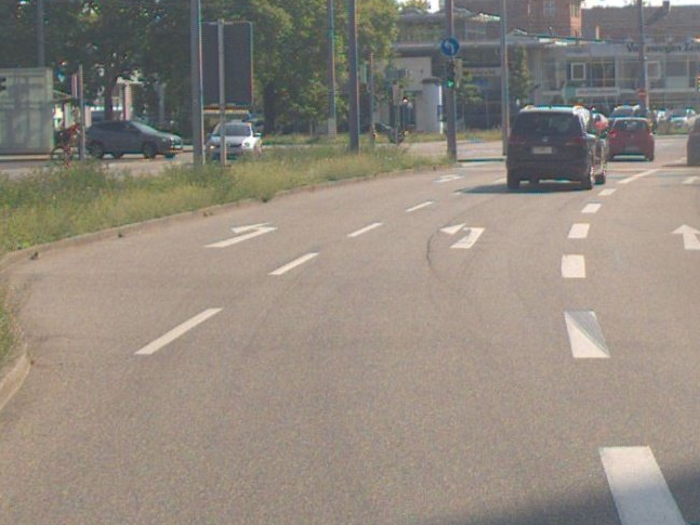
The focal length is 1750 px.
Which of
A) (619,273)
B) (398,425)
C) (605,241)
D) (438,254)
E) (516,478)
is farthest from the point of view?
(605,241)

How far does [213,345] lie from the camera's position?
1236 cm

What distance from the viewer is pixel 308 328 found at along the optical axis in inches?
526

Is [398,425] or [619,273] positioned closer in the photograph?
[398,425]

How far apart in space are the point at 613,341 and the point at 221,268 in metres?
7.12

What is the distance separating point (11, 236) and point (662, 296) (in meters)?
7.66

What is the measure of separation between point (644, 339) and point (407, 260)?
24.1 ft

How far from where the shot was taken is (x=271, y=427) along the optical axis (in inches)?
356

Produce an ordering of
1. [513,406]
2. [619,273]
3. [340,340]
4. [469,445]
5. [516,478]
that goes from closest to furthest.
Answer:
1. [516,478]
2. [469,445]
3. [513,406]
4. [340,340]
5. [619,273]

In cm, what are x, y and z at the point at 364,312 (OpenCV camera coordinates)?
(12, 38, 1443)

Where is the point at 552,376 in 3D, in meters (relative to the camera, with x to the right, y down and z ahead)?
(1.23, 0.66, 10.72)

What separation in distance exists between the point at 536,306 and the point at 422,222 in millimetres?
11862

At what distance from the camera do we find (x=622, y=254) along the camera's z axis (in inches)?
799

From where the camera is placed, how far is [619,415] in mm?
9250

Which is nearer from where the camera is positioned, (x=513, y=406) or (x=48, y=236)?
(x=513, y=406)

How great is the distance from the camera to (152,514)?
7.13 metres

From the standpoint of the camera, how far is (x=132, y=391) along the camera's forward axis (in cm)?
1037

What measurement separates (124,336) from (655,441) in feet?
17.9

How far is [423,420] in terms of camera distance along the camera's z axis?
918 centimetres

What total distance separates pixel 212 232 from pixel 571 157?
552 inches

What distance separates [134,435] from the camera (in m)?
8.88

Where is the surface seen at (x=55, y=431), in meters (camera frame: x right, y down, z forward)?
(-1.43, 0.78, 8.93)

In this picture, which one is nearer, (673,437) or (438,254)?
(673,437)
